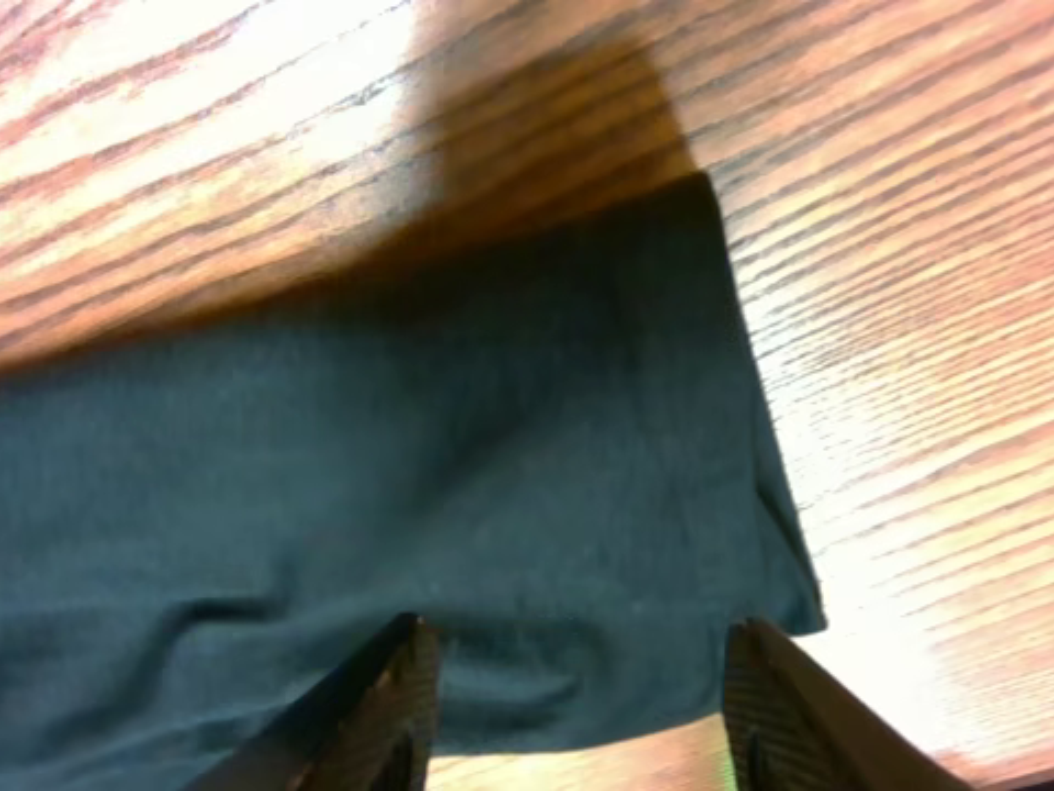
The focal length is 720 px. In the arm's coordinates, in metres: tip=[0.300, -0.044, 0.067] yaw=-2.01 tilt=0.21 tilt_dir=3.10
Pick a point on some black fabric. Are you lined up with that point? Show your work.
Black fabric: pixel (468, 451)
Where the gripper would land: (552, 366)
Offset right in the picture: about -0.019 m
Offset up in the picture: about -0.020 m
Picture right, in the arm's axes = (cos(yaw), sin(yaw)) = (cos(-2.01), sin(-2.01)) = (-0.425, -0.905)
Picture up, in the arm's axes = (-sin(yaw), cos(yaw)) = (0.905, -0.425)
Move = offset right * picture right + offset up * picture up = -0.019 * (-0.425, -0.905) + (-0.020) * (0.905, -0.425) = (-0.010, 0.026) m
Target = tip + move = (0.300, -0.044) + (-0.010, 0.026) = (0.290, -0.018) m
Length of the move = sqrt((-0.010)^2 + 0.026^2) = 0.028 m
Lined up (within 0.02 m)? 0.028 >= 0.02, so no
